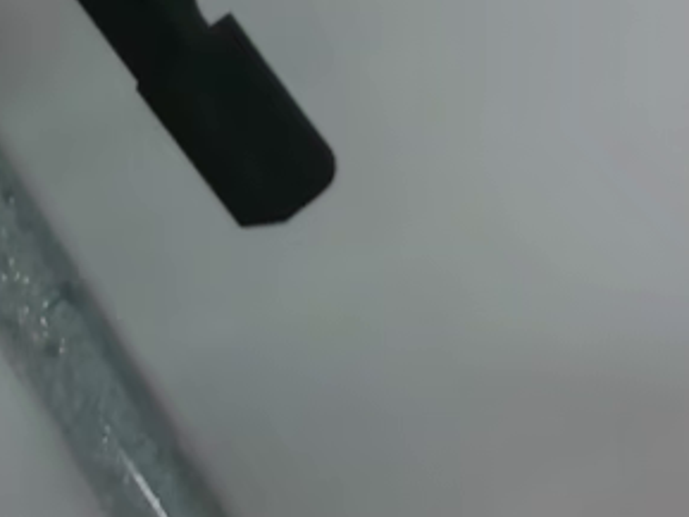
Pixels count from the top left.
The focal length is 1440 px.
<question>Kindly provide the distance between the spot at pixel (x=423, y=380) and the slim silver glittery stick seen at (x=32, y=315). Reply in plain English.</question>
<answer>It's about 5.8cm.</answer>
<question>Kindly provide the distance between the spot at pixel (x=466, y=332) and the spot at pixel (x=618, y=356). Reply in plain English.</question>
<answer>It's about 2.3cm.</answer>
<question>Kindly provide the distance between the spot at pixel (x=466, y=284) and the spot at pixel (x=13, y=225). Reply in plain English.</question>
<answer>It's about 6.7cm.</answer>
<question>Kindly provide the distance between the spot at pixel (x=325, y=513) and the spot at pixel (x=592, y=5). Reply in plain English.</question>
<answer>It's about 8.7cm.</answer>
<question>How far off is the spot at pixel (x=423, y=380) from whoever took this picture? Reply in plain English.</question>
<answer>Roughly 21.4cm.</answer>
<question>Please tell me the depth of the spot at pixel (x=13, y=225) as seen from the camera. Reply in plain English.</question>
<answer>I'd estimate 20.1cm.</answer>
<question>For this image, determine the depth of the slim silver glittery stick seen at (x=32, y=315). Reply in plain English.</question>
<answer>Looks like 19.8cm.</answer>
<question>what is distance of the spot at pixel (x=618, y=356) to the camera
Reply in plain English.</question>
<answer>21.7cm.</answer>
